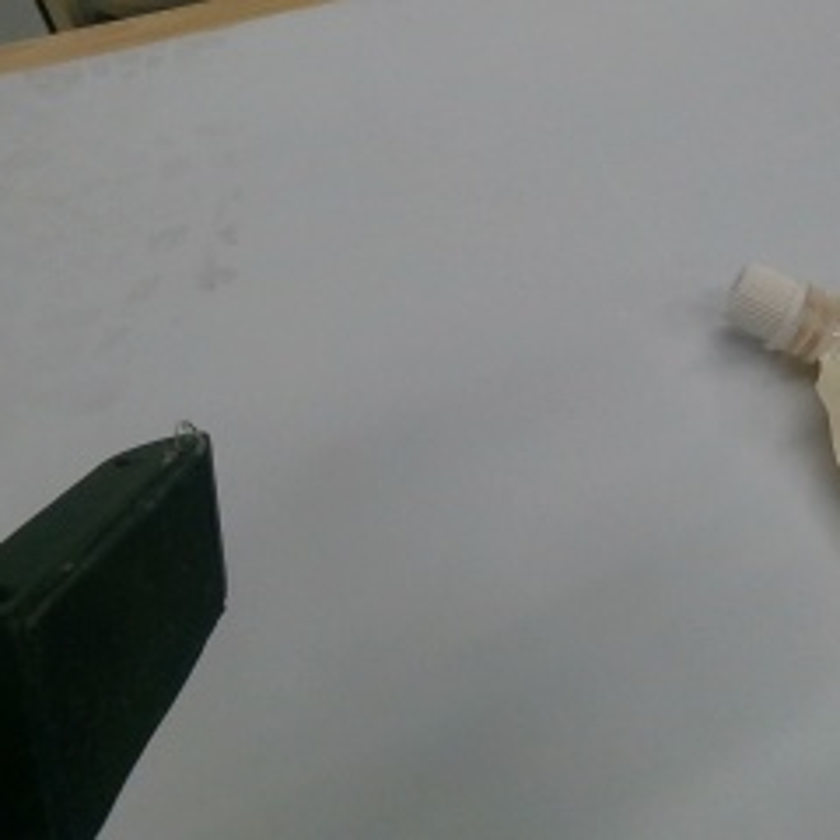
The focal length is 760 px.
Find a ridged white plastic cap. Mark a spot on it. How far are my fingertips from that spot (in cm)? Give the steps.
Where the fingertips would meet: at (541, 470), depth ≈ 11.4 cm
Ridged white plastic cap: at (768, 295), depth ≈ 19.8 cm
Ahead = object depth - fingertip depth = 19.8 - 11.4 = 8.4 cm
Right of the fingertips ≈ 6.6 cm
Down from the fingertips ≈ -4.0 cm
Distance = √(ahead² + right² + down²) = √(8.4² + 6.6² + (-4.0)²) = 11.4 cm
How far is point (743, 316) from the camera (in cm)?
20.3
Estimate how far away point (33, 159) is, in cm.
28.8
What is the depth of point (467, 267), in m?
0.240
